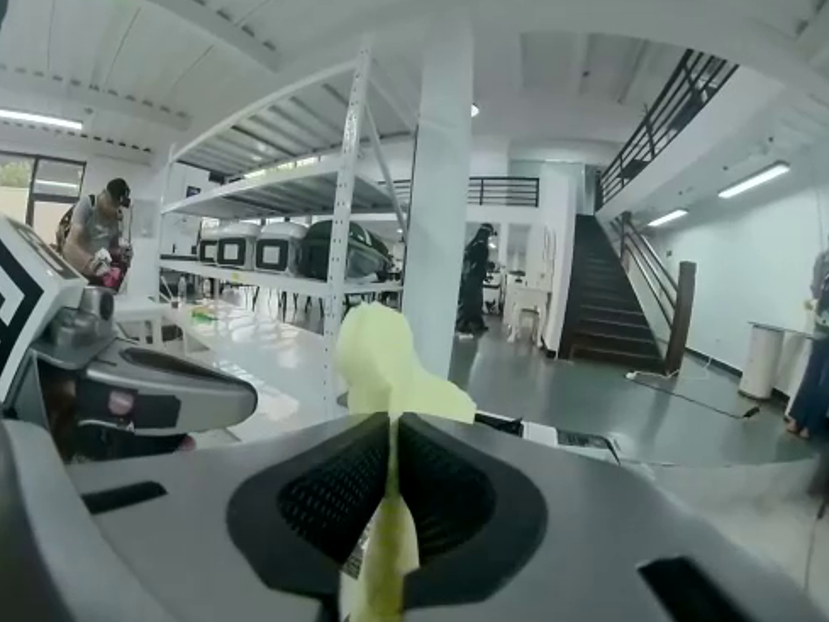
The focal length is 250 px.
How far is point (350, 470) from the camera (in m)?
0.08
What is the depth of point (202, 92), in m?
1.93
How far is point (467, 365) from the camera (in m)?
2.57
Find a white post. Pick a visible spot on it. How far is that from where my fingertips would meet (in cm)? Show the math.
Where the fingertips would meet: pixel (383, 410), depth ≈ 10.7 cm
White post: pixel (443, 153), depth ≈ 111.1 cm
Forward = object depth − fingertip depth = 111.1 − 10.7 = 100.4 cm
Right of the fingertips ≈ 21.5 cm
Down from the fingertips ≈ -70.0 cm
Straight-line distance = √(forward² + right² + down²) = √(100.4² + 21.5² + (-70.0)²) = 124.3 cm
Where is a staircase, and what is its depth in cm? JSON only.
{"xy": [609, 327], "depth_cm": 278.5}
